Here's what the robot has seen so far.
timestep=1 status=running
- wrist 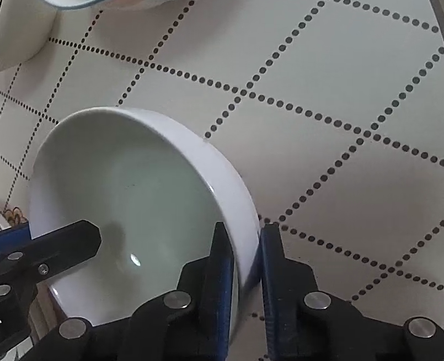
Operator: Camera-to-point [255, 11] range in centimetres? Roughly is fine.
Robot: The depth of point [255, 11] is 15 centimetres.
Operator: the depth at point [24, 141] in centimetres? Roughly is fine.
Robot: In camera coordinates, point [24, 141] has a depth of 24 centimetres.
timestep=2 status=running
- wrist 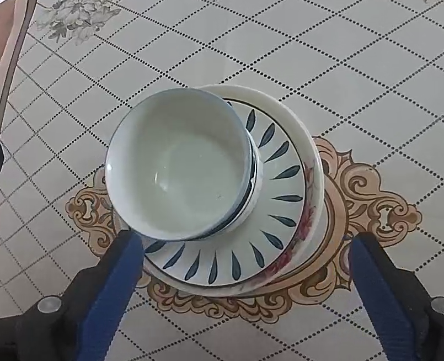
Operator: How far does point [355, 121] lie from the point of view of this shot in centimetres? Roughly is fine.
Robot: The estimated depth of point [355, 121] from the camera is 32 centimetres.
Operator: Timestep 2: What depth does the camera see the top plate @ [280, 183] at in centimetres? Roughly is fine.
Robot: In camera coordinates, the top plate @ [280, 183] has a depth of 30 centimetres.
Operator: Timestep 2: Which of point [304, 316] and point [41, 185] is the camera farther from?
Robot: Of point [304, 316] and point [41, 185], the more distant from the viewpoint is point [41, 185].
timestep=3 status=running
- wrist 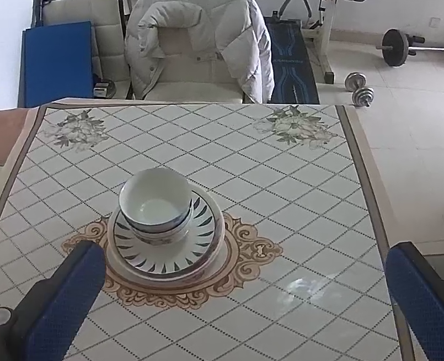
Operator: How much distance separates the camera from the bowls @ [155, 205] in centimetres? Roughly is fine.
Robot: The camera is separated from the bowls @ [155, 205] by 55 centimetres.
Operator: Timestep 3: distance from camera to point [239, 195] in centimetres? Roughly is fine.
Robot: Measured from the camera, point [239, 195] is 65 centimetres away.
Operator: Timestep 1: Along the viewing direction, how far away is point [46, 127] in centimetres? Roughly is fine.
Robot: The camera is separated from point [46, 127] by 22 centimetres.
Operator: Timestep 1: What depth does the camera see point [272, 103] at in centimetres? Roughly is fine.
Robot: The z-distance from the camera to point [272, 103] is 15 centimetres.
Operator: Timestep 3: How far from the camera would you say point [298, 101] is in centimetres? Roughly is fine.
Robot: The distance from the camera to point [298, 101] is 172 centimetres.
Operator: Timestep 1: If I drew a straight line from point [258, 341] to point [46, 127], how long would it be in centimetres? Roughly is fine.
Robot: Point [258, 341] and point [46, 127] sit about 20 centimetres from each other.
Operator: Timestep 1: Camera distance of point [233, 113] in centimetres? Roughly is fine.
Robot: Point [233, 113] has a depth from the camera of 16 centimetres.
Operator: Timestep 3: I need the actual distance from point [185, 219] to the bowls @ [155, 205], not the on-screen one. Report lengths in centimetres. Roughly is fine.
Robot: Point [185, 219] and the bowls @ [155, 205] are 7 centimetres apart.
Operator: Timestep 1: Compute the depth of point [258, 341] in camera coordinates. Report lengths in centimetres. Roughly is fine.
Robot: Point [258, 341] sits 18 centimetres from the camera.
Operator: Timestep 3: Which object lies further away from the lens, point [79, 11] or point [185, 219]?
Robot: Seen from the camera, of point [79, 11] and point [185, 219] the further one is point [79, 11].
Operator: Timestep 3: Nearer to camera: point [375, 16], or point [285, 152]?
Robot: When point [375, 16] and point [285, 152] are compared by distance to the camera, the closer is point [285, 152].
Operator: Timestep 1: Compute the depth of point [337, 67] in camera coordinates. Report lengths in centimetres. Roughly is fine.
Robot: The camera is separated from point [337, 67] by 14 centimetres.
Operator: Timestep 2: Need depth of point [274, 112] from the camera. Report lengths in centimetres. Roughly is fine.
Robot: The depth of point [274, 112] is 30 centimetres.
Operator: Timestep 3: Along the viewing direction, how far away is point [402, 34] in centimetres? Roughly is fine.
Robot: Measured from the camera, point [402, 34] is 193 centimetres away.
